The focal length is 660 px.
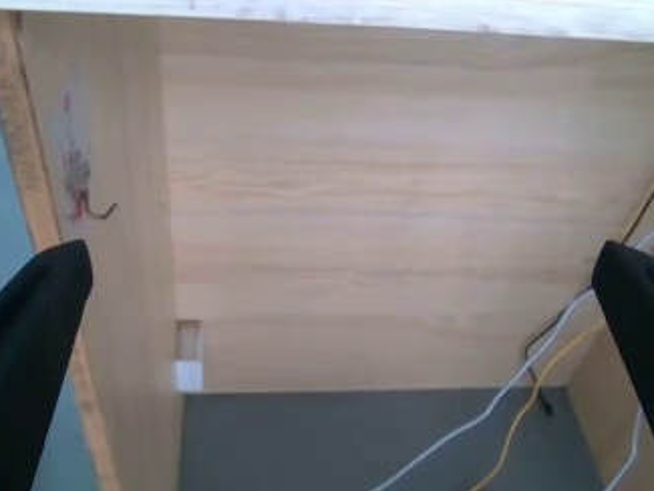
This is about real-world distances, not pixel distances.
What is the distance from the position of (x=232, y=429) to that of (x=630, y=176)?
28.15 inches

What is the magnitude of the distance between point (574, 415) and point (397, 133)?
2.224 feet

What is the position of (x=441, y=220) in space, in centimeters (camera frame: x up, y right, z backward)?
(3.2, 16.0, -95.1)

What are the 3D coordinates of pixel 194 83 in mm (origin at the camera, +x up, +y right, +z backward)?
(177, -146, -758)

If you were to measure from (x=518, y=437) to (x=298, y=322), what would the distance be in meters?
0.448

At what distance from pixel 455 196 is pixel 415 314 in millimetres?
239

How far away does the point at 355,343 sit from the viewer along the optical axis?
3.643ft

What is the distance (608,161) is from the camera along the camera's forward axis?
0.925 m

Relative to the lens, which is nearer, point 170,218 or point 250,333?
point 170,218

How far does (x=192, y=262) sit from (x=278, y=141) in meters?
0.225

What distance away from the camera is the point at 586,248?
1.036 meters

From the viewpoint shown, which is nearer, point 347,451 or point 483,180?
point 483,180

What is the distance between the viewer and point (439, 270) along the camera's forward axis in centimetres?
101.9

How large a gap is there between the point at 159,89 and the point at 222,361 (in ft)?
1.633

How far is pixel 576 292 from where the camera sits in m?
1.098

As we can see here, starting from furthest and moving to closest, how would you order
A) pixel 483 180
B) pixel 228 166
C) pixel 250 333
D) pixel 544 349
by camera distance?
pixel 544 349
pixel 250 333
pixel 483 180
pixel 228 166

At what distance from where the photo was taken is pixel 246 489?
3.415 ft

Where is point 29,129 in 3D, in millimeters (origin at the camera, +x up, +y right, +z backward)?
(42, -108, -246)

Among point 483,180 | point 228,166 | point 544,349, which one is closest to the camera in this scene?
point 228,166

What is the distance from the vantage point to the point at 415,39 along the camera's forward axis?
0.764 metres

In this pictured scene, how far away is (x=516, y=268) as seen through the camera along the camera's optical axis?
1039mm

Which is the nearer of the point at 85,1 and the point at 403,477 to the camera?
the point at 85,1

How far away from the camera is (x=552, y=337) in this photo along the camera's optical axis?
3.780 ft
